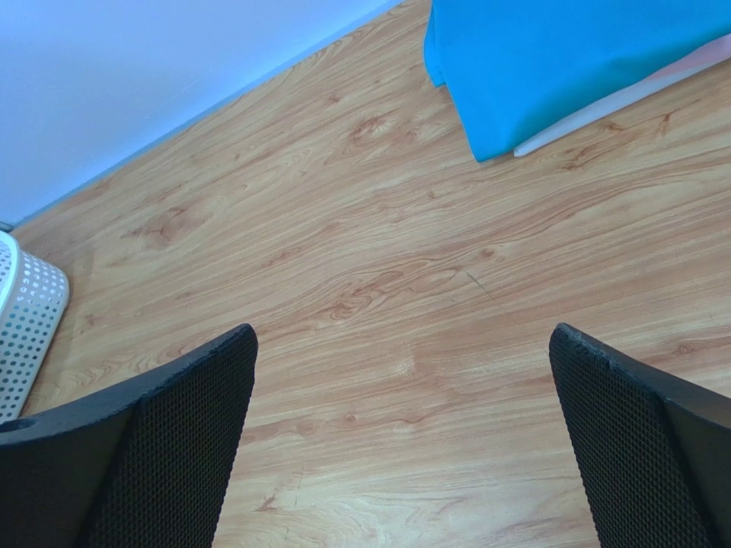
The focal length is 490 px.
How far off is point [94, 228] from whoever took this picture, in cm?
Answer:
~76.2 centimeters
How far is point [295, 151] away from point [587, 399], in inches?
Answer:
~19.8 inches
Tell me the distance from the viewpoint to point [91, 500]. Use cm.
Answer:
~7.6 centimeters
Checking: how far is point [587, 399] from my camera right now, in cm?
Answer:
~11.5 centimeters
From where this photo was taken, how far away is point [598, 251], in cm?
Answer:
~35.1 centimeters
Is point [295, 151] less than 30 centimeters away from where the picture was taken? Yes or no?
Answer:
no
